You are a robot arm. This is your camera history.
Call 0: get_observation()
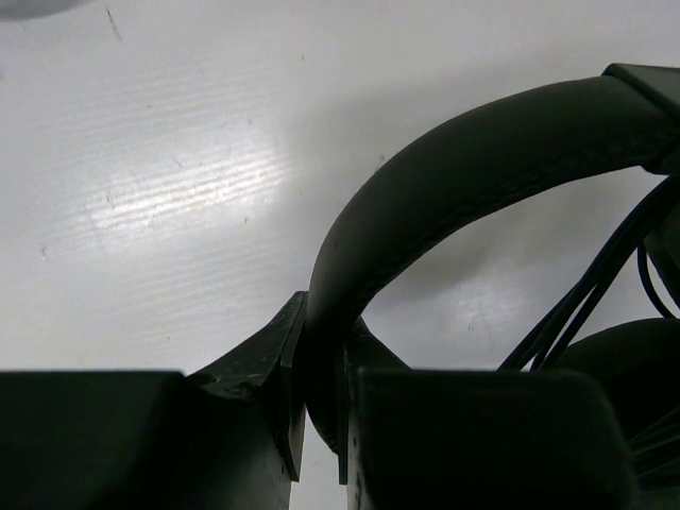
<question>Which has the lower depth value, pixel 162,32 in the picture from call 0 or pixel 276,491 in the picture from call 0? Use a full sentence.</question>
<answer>In the comparison between pixel 162,32 in the picture from call 0 and pixel 276,491 in the picture from call 0, the closer to the camera is pixel 276,491 in the picture from call 0.</answer>
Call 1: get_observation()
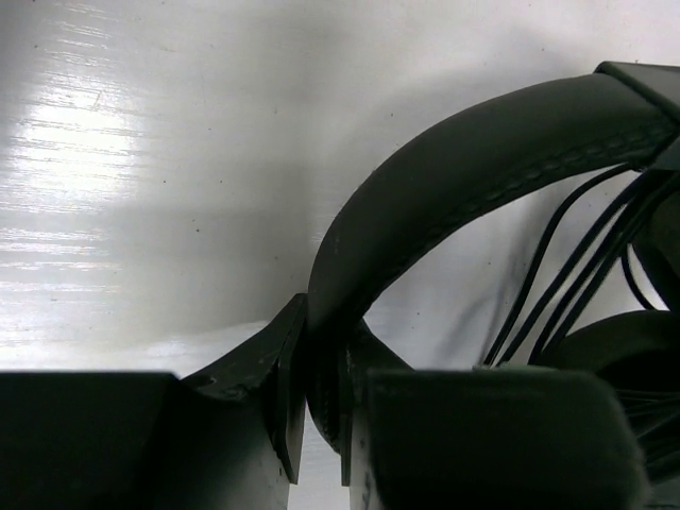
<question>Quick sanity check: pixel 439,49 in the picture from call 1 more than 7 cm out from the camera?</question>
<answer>Yes.</answer>
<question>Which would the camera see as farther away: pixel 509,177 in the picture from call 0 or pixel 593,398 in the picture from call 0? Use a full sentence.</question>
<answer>Ranking pixel 509,177 in the picture from call 0 and pixel 593,398 in the picture from call 0 by depth, the farther comes out as pixel 509,177 in the picture from call 0.</answer>
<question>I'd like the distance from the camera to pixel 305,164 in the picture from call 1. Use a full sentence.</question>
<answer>The range from the camera to pixel 305,164 in the picture from call 1 is 13.4 cm.</answer>
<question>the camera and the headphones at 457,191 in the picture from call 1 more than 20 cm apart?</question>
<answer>No.</answer>
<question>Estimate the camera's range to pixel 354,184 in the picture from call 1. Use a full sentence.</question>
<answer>The range from the camera to pixel 354,184 in the picture from call 1 is 14.2 cm.</answer>
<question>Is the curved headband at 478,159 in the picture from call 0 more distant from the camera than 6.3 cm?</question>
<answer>Yes.</answer>
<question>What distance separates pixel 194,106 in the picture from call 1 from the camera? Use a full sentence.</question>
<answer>The camera is separated from pixel 194,106 in the picture from call 1 by 11.7 cm.</answer>
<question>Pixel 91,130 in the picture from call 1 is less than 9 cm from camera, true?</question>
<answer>No.</answer>
